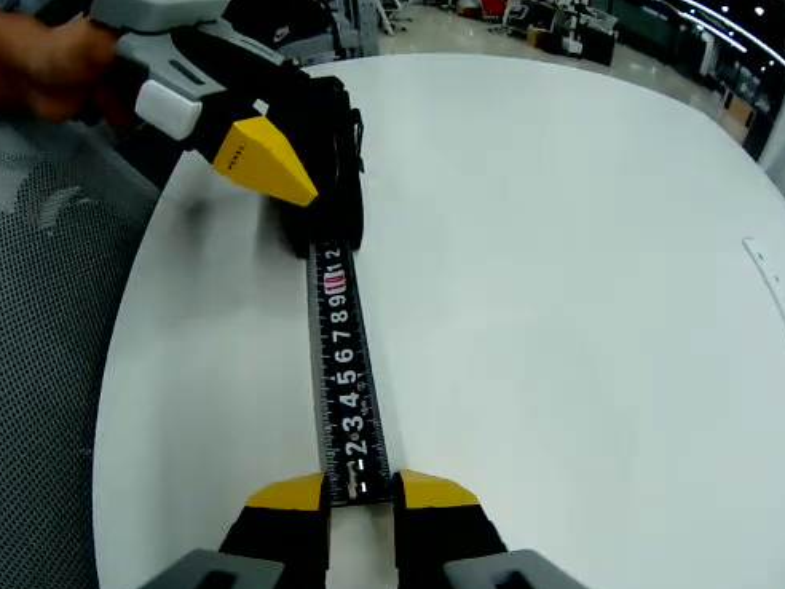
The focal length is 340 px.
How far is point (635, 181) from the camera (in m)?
0.219
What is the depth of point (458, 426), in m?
0.135
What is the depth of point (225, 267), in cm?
19.4
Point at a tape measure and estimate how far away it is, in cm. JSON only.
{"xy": [353, 447], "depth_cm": 11.8}
